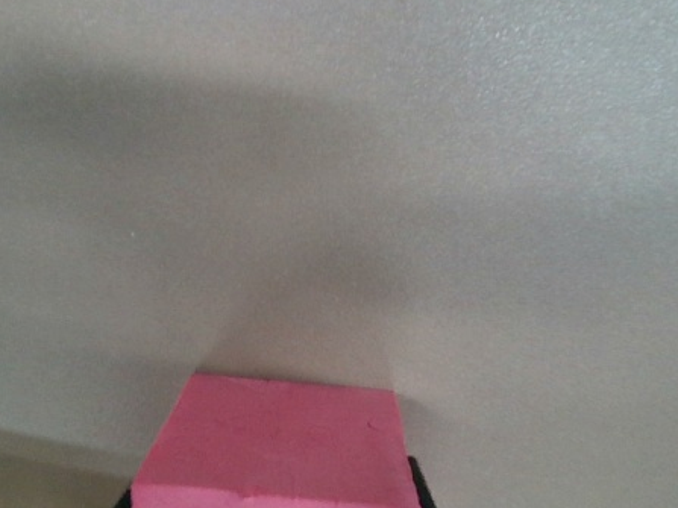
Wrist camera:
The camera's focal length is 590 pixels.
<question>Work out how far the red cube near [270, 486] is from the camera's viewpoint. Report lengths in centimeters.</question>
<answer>11.4 centimeters</answer>
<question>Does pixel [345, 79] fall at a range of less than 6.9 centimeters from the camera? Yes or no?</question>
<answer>No</answer>
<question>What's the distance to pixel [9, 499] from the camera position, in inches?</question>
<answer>7.2 inches</answer>
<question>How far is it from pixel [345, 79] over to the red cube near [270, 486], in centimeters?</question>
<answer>9.7 centimeters</answer>
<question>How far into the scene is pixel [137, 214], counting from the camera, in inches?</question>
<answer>6.2 inches</answer>
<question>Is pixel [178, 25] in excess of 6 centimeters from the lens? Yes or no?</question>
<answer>Yes</answer>
